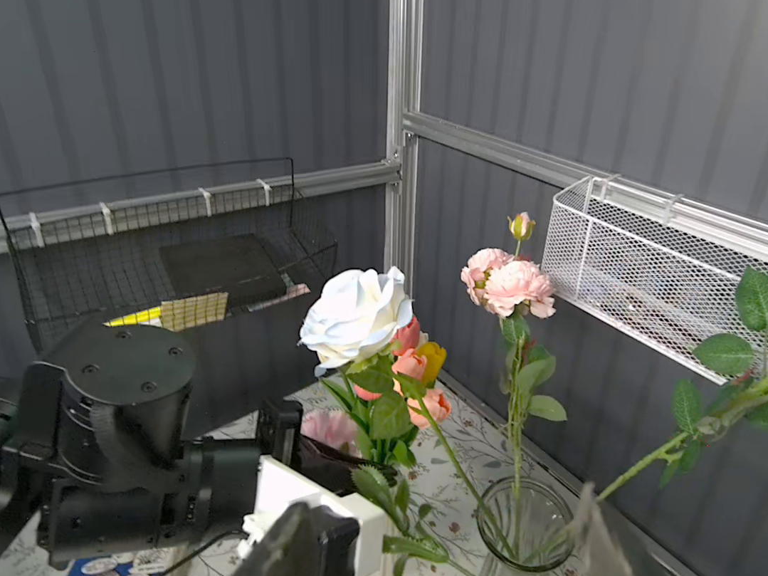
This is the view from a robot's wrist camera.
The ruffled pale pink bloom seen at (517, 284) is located four hundred eleven millimetres from the end effector's fingertips.
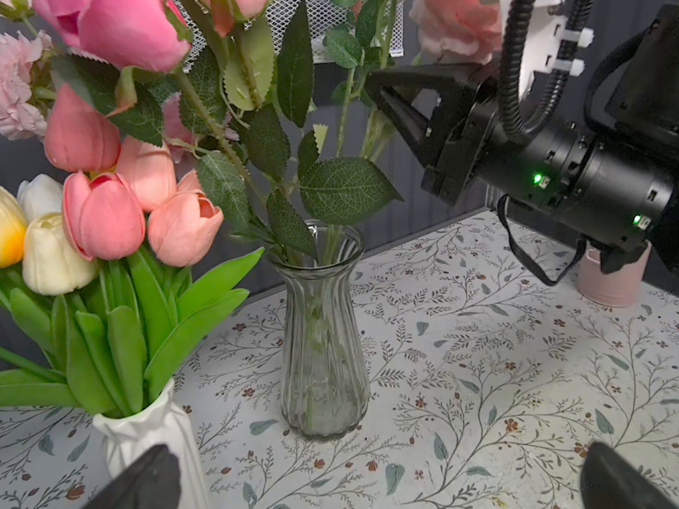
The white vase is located two hundred sixty millimetres from the end effector's fingertips.
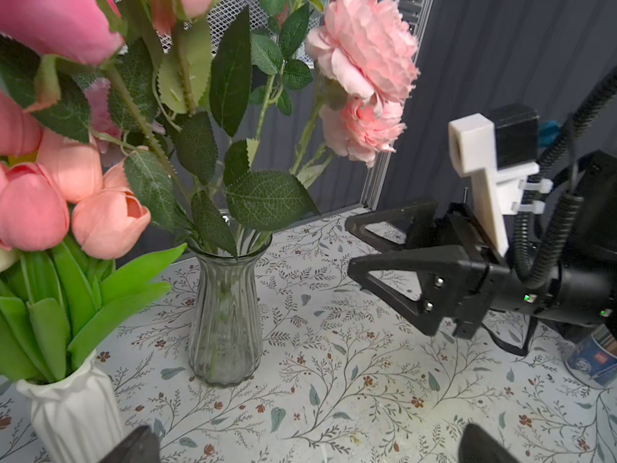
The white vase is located two hundred fifty-five millimetres from the end effector's fingertips.
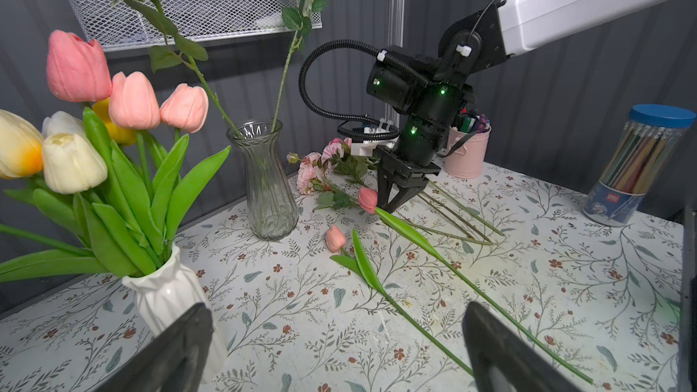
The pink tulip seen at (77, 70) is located two hundred thirty-five millimetres from the end effector's fingertips.
